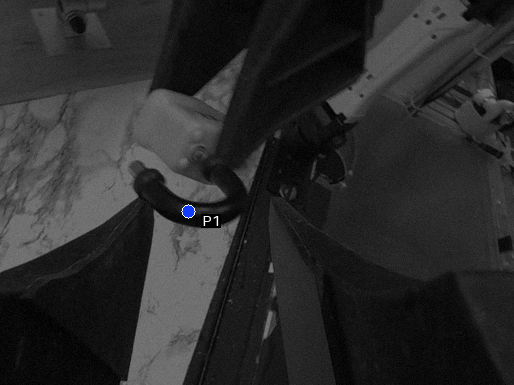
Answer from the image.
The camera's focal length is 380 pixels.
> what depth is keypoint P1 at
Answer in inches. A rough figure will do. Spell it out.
Four inches
